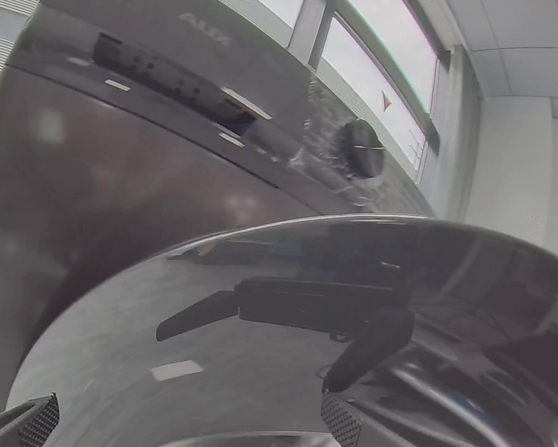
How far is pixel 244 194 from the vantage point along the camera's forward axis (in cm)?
21.5

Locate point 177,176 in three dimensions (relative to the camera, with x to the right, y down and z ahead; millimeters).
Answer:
(-66, -33, 180)

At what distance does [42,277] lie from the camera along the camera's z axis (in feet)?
0.42

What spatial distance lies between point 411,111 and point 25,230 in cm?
226.9

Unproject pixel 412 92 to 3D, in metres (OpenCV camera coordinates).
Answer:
(0.956, -0.889, 1.890)

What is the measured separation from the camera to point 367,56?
156.2 centimetres

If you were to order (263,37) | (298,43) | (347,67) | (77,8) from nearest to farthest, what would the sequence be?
(77,8) → (263,37) → (298,43) → (347,67)

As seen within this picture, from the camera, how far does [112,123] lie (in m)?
0.15

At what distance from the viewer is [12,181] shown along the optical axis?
0.370ft

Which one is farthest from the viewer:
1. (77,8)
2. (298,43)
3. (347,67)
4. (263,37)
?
(347,67)

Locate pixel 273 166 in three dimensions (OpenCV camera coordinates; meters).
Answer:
(-0.004, -0.045, 0.226)

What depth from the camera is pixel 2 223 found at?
11.1 cm

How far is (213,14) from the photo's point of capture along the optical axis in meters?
0.18

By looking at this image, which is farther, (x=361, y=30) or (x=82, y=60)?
(x=361, y=30)

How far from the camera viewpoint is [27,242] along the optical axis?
0.12 metres

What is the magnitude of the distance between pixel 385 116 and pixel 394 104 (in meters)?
0.17

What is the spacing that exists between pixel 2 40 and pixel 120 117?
90.9cm

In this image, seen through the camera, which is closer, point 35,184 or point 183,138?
point 35,184

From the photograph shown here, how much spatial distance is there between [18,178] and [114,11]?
0.395 feet

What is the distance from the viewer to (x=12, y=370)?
11.5 centimetres

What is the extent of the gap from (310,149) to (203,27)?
0.12m

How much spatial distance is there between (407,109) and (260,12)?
1.27m
